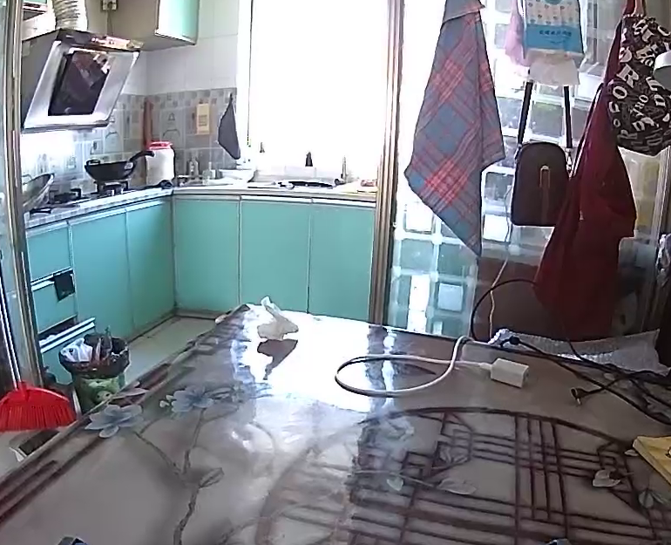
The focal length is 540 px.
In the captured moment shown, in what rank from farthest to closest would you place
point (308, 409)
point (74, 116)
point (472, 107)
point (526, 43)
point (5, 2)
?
point (74, 116), point (5, 2), point (472, 107), point (526, 43), point (308, 409)

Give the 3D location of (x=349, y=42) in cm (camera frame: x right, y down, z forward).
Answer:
(9.1, -143.0, 309.2)

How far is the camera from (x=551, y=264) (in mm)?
1098

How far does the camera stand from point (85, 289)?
7.562ft

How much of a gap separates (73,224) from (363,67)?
1.875m

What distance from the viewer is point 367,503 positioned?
393 mm

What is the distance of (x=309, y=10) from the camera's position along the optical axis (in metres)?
3.146

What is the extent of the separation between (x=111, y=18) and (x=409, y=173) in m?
2.668

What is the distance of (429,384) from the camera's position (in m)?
0.608

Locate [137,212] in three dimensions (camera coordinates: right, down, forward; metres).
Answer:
(-1.014, -0.345, 2.655)

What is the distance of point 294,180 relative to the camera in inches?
121.83

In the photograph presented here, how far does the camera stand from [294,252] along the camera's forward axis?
2874mm

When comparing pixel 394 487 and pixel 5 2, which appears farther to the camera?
pixel 5 2

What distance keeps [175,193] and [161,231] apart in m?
0.237

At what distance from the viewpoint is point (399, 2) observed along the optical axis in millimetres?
1159

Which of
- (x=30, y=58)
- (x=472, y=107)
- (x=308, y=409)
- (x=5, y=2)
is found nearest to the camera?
(x=308, y=409)

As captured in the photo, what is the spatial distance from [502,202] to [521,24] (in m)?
0.414

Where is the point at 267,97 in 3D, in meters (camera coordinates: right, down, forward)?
(-0.410, -1.130, 3.277)

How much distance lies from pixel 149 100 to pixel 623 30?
3.168 m

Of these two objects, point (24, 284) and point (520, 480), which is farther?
point (24, 284)

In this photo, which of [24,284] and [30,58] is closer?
[24,284]

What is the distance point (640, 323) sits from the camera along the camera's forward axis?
1125 millimetres

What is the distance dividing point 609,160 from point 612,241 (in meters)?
0.171
